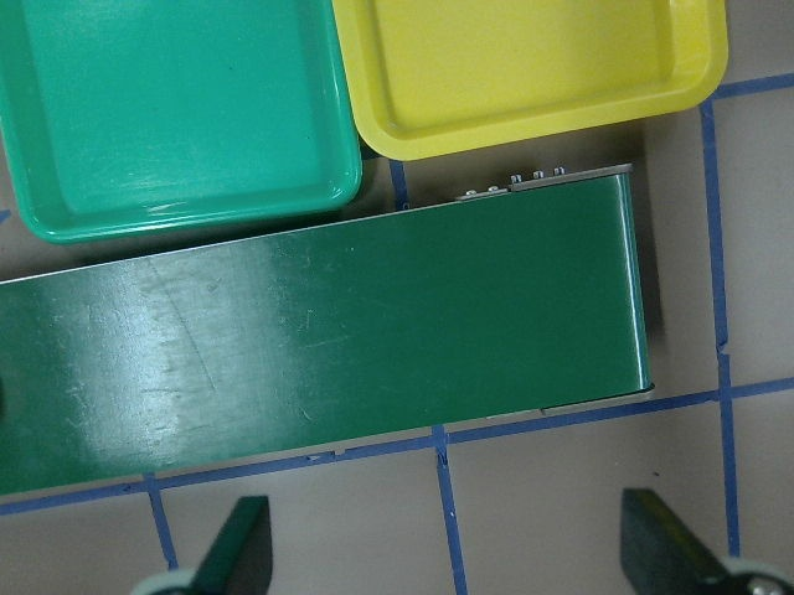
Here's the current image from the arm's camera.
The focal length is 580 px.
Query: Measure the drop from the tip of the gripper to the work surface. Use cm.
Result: approximately 30.0 centimeters
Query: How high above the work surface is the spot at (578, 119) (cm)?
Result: approximately 2.9 centimeters
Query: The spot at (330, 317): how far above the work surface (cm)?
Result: approximately 6.8 centimeters
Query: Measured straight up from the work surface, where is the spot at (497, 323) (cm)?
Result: approximately 7.0 centimeters
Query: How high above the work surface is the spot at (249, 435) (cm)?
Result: approximately 7.0 centimeters
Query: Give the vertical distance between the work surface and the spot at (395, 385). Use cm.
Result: approximately 7.0 centimeters
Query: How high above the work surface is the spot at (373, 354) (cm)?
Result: approximately 6.9 centimeters
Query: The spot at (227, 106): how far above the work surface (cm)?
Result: approximately 0.0 centimeters
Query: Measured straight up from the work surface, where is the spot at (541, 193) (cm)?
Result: approximately 6.9 centimeters
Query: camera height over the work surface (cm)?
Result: approximately 44.7 centimeters
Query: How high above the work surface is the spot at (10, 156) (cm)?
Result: approximately 2.0 centimeters
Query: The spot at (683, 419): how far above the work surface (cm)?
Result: approximately 0.0 centimeters
